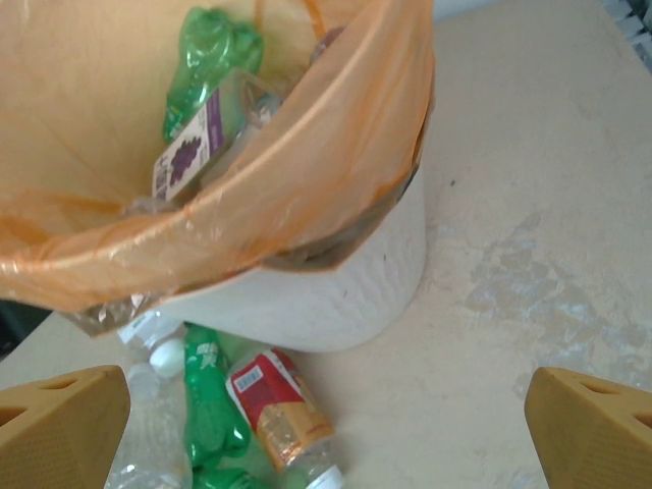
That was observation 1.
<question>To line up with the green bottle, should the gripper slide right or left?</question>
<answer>left</answer>
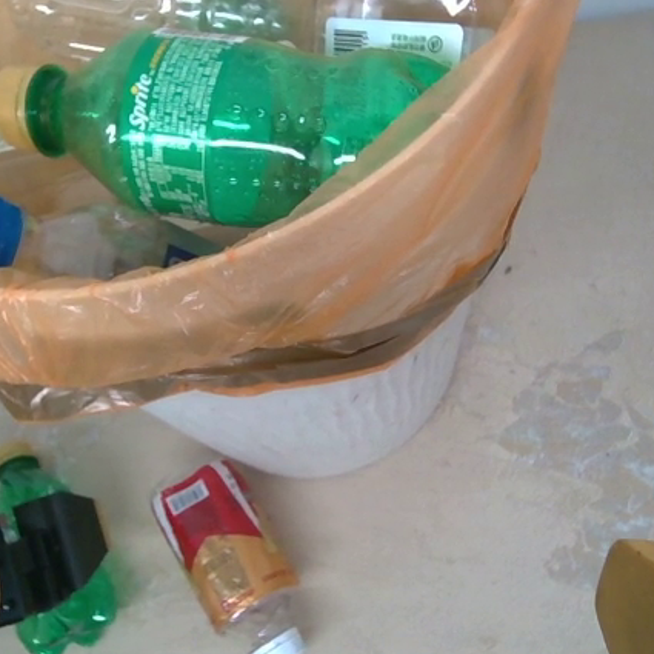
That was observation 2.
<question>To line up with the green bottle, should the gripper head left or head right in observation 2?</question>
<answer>left</answer>
